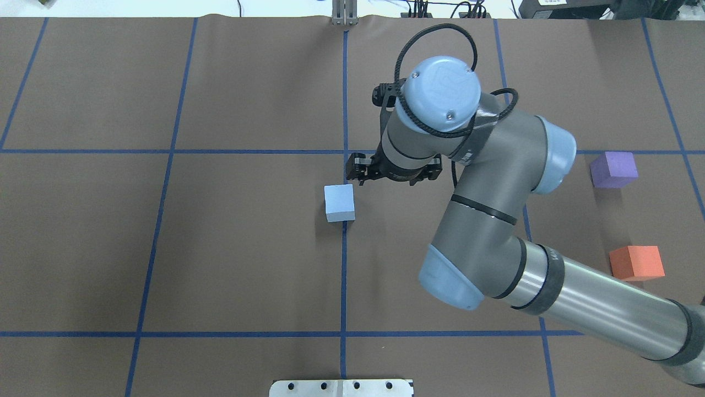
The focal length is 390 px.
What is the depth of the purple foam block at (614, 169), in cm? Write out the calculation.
True span ≈ 8.1 cm
Edges: (614, 151), (614, 187)
Span in the image = 187 − 151 = 36 px
Depth = focal length × true span ÷ span in the image = 390 × 8.1 ÷ 36 = 87.8 cm
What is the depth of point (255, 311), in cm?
76.9
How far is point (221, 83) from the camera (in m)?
0.964
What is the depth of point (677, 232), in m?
0.842
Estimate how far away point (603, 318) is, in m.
0.421
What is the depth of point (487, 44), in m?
1.020
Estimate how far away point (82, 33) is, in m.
1.017
